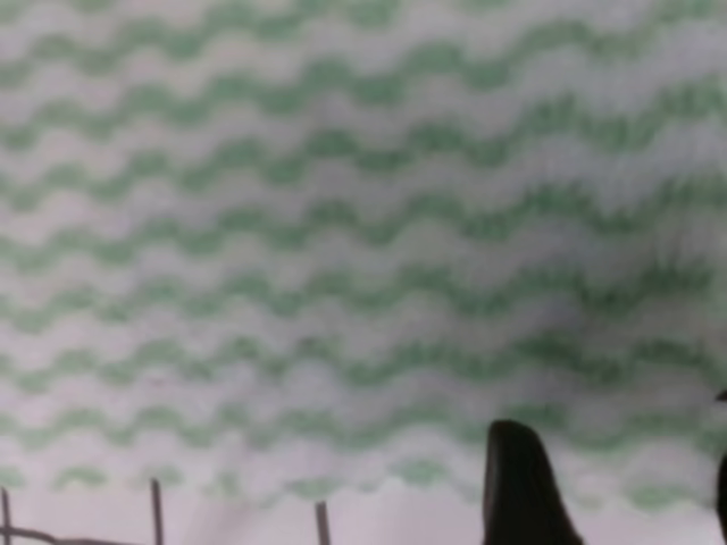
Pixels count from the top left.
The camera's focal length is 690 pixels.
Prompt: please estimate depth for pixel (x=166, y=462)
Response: 15.4cm

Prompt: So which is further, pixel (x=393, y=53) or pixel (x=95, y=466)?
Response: pixel (x=95, y=466)

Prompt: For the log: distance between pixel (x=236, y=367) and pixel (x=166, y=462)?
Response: 2.8cm

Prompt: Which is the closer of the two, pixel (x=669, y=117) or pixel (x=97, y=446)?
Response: pixel (x=669, y=117)

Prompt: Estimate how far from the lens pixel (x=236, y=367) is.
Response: 14.7cm

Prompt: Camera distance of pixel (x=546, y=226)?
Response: 12.8cm

